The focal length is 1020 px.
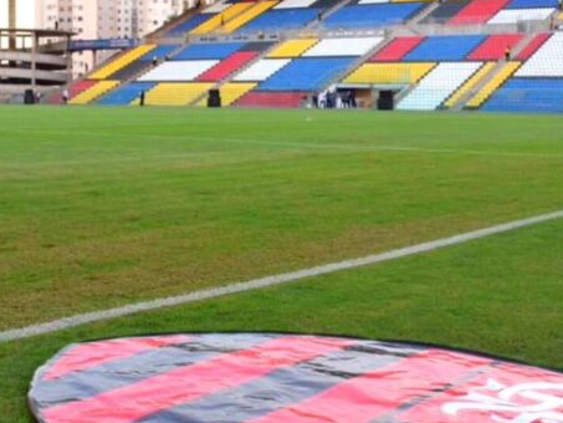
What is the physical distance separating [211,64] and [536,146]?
1553 inches

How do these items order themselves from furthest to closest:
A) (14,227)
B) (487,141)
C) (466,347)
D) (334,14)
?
(334,14), (487,141), (14,227), (466,347)

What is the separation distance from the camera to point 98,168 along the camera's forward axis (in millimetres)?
13092

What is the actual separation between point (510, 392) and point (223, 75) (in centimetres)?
5119

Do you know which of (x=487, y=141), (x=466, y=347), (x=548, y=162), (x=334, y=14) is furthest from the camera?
(x=334, y=14)

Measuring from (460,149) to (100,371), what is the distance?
14.0 meters

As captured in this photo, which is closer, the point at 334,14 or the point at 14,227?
the point at 14,227

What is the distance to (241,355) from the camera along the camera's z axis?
14.2 ft

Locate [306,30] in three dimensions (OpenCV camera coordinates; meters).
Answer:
(1.40, -10.17, 57.94)

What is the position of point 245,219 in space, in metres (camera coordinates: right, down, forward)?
(-0.30, 0.07, 8.46)

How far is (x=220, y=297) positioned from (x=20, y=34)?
75.9 m

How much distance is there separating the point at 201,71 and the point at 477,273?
50.4m

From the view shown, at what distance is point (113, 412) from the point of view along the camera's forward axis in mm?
3591

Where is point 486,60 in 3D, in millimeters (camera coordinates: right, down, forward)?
(9601, -7063, 48152)

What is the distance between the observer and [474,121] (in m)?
30.7

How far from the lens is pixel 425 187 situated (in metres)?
11.3

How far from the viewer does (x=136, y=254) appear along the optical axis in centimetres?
676

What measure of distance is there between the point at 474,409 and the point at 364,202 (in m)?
6.23

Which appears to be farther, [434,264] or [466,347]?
[434,264]

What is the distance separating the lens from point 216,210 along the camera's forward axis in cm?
903

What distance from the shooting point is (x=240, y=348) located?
174 inches

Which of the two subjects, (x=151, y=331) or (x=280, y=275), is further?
(x=280, y=275)

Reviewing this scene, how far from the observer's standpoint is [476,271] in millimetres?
6311
